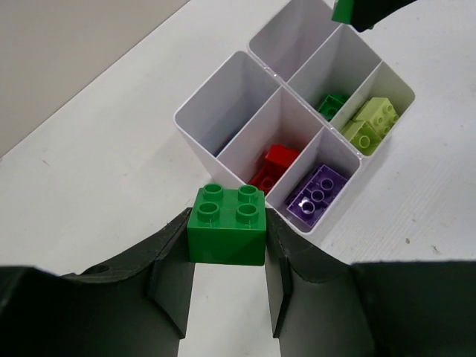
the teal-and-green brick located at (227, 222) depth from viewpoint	11.5 centimeters.
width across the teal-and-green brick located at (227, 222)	3.1 centimeters.
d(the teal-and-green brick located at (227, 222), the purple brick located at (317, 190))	20.1 centimeters.
